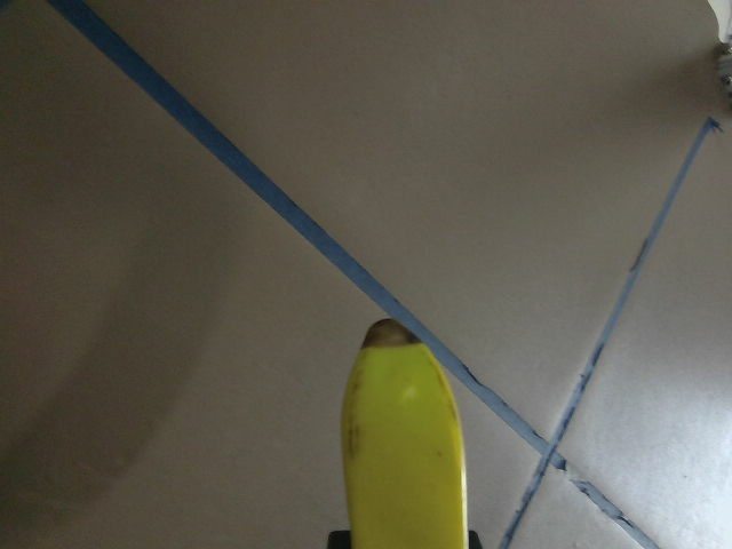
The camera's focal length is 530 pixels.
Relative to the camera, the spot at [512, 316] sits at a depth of 35.8 cm.
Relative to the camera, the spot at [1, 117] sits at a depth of 19.7 cm.
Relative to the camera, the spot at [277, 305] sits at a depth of 26.4 cm.
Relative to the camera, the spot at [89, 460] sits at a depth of 22.2 cm.
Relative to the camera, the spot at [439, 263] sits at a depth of 31.9 cm.
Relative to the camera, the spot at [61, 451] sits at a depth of 21.6 cm.
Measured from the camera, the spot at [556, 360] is 38.7 cm away.
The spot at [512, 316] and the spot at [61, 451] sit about 26.8 cm from each other.
